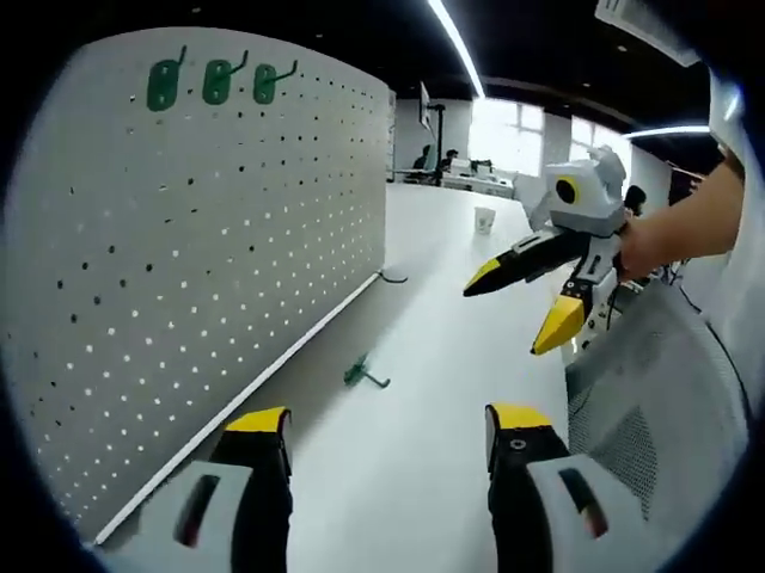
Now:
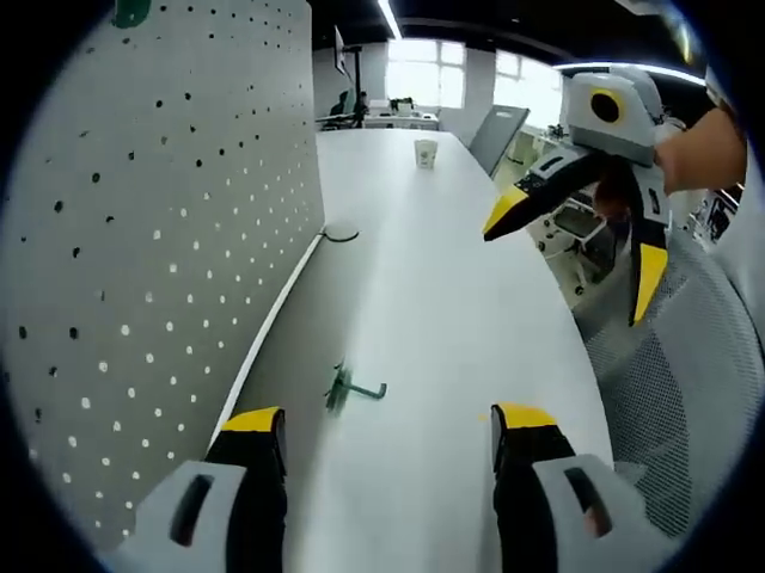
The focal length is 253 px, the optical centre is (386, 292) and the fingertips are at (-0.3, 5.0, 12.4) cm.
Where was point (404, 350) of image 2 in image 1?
[413, 361]
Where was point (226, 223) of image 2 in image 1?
[295, 254]
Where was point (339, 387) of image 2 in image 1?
[357, 371]
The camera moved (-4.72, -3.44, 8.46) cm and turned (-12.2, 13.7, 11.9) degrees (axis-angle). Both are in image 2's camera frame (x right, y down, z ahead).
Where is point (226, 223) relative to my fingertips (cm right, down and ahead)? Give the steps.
In image 1: (295, 254)
Lens distortion: too large to triangulate
Depth by eye ≈ 16.4 cm
Right of the camera ≈ -12.5 cm
Down from the camera ≈ -5.4 cm
Offset = (right, down, depth) - fingertips = (-12.5, -5.4, 16.4) - (-0.3, 5.0, 12.4) = (-12.2, -10.4, 4.0) cm
Between the fingers? no
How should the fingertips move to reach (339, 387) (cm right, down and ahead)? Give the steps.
In image 1: (357, 371)
Lens distortion: small
Corrected for the turn = (357, 371) rotated by (12.2, -13.7, -11.9) degrees = (308, 328)
Parallax in y = 328 - 387 = -59 px
Pixels from centre = 328 - 292 = 36 px
Depth = (focal length × move down - pixels from centre × move ahead) / parallax = (253 × (-3.44) - 36 × 8.46) / (-59) = (-870.32 - 304.56) / (-59) = -1174.88 / (-59) = 19.9 cm
Right of the camera ≈ -3.9 cm
Down from the camera ≈ 8.0 cm
Offset = (right, down, depth) - fingertips = (-3.9, 8.0, 19.9) - (-0.3, 5.0, 12.4) = (-3.6, 3.0, 7.5) cm
Between the fingers? no
